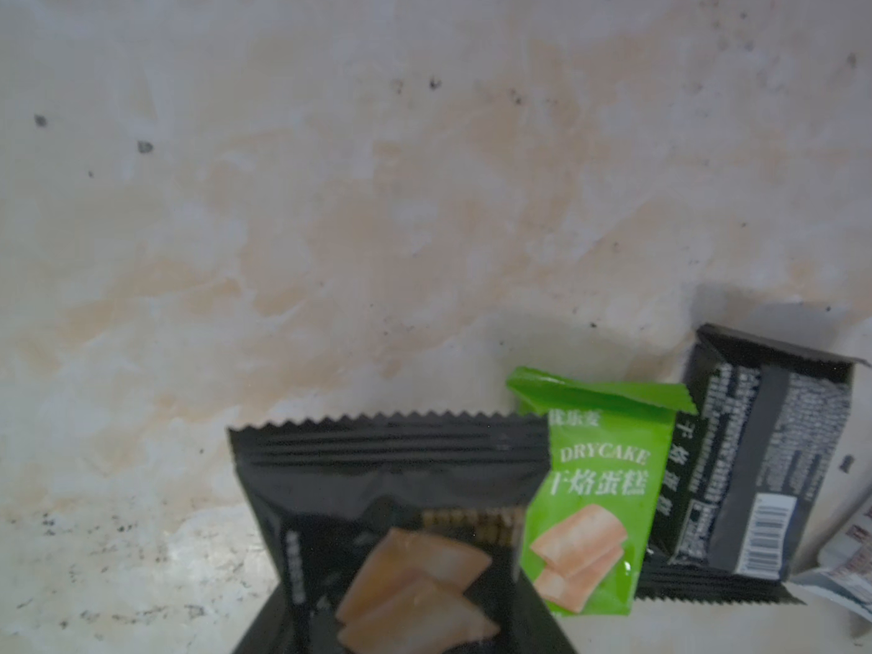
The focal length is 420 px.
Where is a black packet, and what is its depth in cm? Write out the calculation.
Position in the image: (749, 454)
Edges: (727, 572), (782, 342)
Span in the image = √((782 − 727)² + (572 − 342)²) = 236 px
Real span ≈ 6.6 cm
Depth = focal length × real span / span in the image = 420 × 6.6 / 236 = 11.7 cm
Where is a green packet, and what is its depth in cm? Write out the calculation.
Position in the image: (588, 523)
Edges: (578, 613), (603, 383)
Span in the image = √((603 − 578)² + (613 − 383)²) = 231 px
Real span ≈ 6.8 cm
Depth = focal length × real span / span in the image = 420 × 6.8 / 231 = 12.4 cm
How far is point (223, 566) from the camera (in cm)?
12.9
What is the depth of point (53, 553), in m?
0.123
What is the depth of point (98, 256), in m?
0.106
